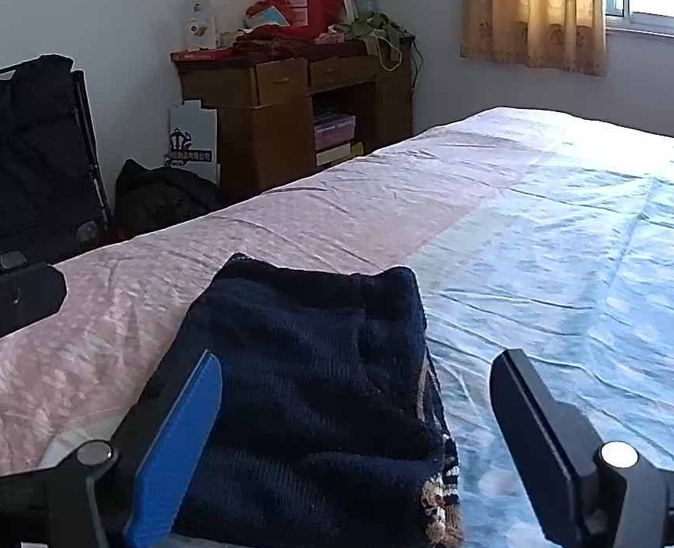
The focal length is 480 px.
Query: the depth at pixel <638, 259>? Give it in mm. Digits only.
Result: 601
Query: the depth at pixel <590, 334>? Give it in mm. Digits only.
Result: 479
Query: the depth at pixel <233, 313>? Give it in mm. Digits only.
Result: 433
Query: the depth at pixel <99, 332>? Give it in mm. Digits only.
Result: 513
Query: the depth at pixel <556, 152>? Give it in mm. Digits only.
Result: 1042
Query: the depth at pixel <468, 56>? Give it in mm. Digits only.
Result: 2165
Query: How much distance separates the camera from pixel <396, 134>? Give it in mm. Digits only.
Result: 2528
